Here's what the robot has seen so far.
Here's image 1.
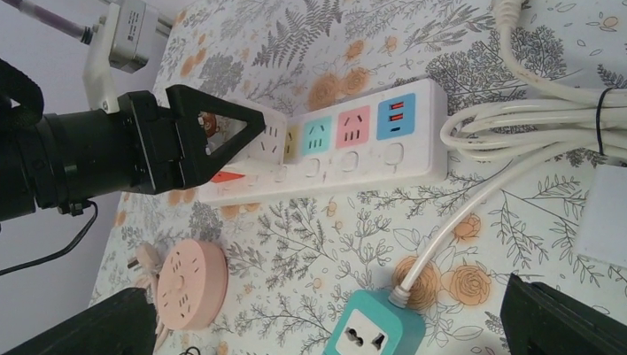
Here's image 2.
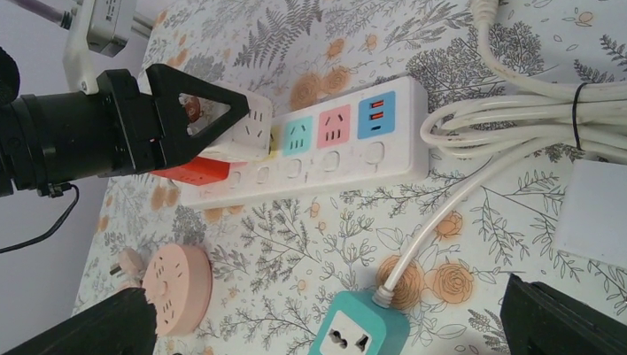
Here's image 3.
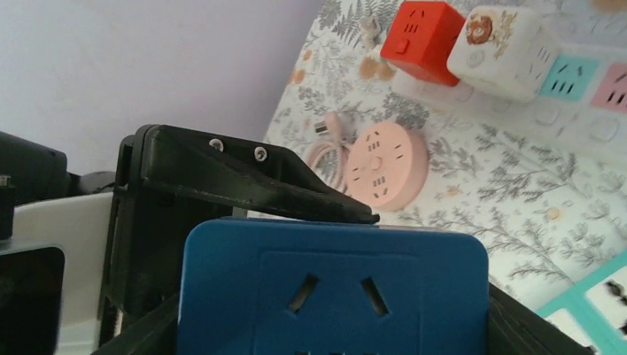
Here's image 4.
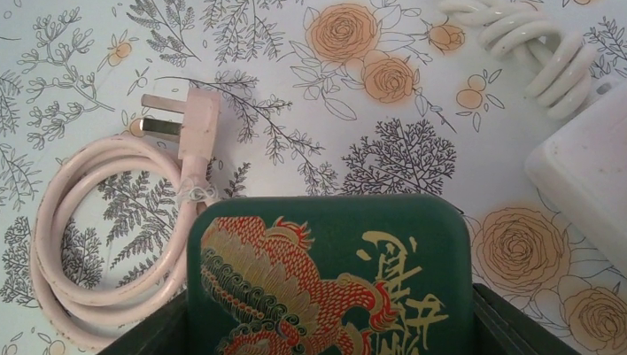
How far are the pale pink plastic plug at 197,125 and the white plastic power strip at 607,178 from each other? 6.7 inches
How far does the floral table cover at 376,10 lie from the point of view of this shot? 8.5 inches
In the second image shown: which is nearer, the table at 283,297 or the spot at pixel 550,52 The spot at pixel 550,52
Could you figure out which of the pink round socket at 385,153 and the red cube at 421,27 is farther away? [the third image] The pink round socket
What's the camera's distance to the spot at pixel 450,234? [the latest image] 2.9 inches
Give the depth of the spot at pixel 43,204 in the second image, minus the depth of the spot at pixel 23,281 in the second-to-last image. 22.0 inches
